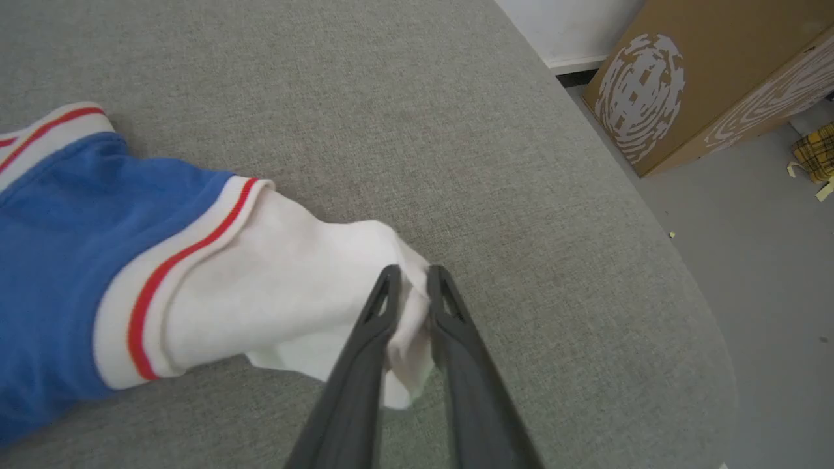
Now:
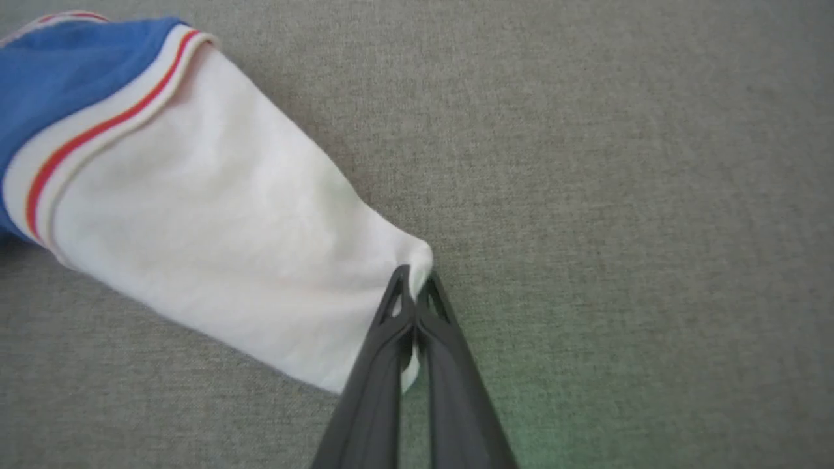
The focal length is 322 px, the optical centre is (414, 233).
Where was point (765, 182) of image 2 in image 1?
[389, 188]
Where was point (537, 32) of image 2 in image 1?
[203, 93]
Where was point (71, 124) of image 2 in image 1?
moved
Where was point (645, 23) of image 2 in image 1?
[307, 71]
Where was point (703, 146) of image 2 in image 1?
[338, 169]
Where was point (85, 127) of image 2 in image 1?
moved
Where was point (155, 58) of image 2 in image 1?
moved
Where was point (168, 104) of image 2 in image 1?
moved
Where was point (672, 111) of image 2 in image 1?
[315, 144]
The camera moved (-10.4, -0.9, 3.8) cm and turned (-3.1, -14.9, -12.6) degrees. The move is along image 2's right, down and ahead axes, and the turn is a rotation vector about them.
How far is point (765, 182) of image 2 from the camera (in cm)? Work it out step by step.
Same point in image 1: (389, 188)
Lens distortion: too large to triangulate
Estimated depth ≈ 12.1 cm
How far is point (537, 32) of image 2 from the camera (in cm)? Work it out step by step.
Same point in image 1: (203, 93)
Lens distortion: small
With the camera's turn undone = (203, 93) rotated by (3.1, 14.9, 12.6) degrees = (336, 58)
Shift in x = 336 − 537 = -201 px
Pixels from centre = 336 − 414 = -78 px
Depth = (focal length × move right − pixels from centre × move ahead) / shift = (322 × (-10.4) − (-78) × 3.8) / (-201) = (-3348.8 − (-296.4)) / (-201) = -3052.4 / (-201) = 15.2 cm
